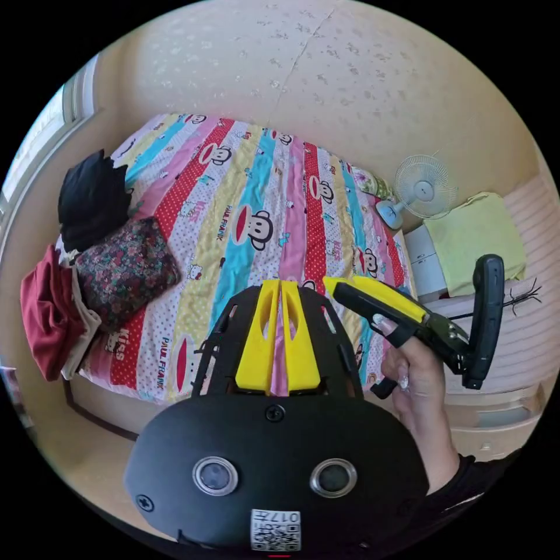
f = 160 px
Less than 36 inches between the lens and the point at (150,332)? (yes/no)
Yes.
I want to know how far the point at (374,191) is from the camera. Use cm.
101.9 centimeters.
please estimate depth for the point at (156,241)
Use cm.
44.3 centimeters.
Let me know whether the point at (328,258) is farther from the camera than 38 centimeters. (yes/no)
Yes.
